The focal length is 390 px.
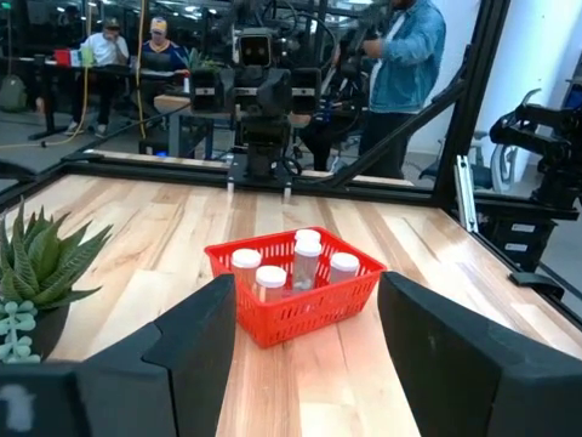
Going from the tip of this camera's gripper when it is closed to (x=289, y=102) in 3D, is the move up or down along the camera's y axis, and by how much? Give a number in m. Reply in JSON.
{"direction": "up", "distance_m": 0.184}

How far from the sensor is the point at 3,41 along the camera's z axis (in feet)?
12.181

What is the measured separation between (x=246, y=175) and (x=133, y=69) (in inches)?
129.67

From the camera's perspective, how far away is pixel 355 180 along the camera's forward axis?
32.01 inches

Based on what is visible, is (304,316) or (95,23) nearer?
(304,316)

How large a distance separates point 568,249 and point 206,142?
261.4cm

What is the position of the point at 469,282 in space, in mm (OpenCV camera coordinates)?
(228, 82, 508)

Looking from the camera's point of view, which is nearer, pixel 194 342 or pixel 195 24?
pixel 194 342

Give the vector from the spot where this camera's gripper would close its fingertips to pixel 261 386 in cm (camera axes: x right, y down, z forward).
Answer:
(-2.9, 11.2, 19.6)

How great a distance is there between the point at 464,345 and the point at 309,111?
0.535m

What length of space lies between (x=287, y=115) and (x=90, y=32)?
151.20 inches

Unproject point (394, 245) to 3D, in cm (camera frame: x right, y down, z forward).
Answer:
(15.2, 4.1, 58.6)

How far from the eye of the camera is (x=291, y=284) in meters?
0.428

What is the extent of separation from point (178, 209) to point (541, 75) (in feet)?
12.071

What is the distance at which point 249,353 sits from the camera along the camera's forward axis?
0.338 meters

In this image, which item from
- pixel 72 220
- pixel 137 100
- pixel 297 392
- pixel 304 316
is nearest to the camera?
pixel 297 392

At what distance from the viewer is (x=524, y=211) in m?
0.783

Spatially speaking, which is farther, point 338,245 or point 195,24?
point 195,24

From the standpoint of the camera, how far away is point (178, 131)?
78.64 inches

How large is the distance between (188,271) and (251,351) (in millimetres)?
147

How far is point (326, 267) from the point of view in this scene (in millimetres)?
457

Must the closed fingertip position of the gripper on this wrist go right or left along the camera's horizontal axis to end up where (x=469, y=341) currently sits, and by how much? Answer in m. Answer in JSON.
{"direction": "right", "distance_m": 0.024}

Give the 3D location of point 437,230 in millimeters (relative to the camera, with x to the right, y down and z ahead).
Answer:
(246, 20, 672)

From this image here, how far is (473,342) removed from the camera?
6.6 centimetres

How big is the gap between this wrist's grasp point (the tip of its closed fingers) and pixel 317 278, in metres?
0.351

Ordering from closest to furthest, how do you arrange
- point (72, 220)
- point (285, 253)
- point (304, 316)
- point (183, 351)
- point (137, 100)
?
point (183, 351) < point (304, 316) < point (285, 253) < point (72, 220) < point (137, 100)

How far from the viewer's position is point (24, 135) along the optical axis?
11.514ft
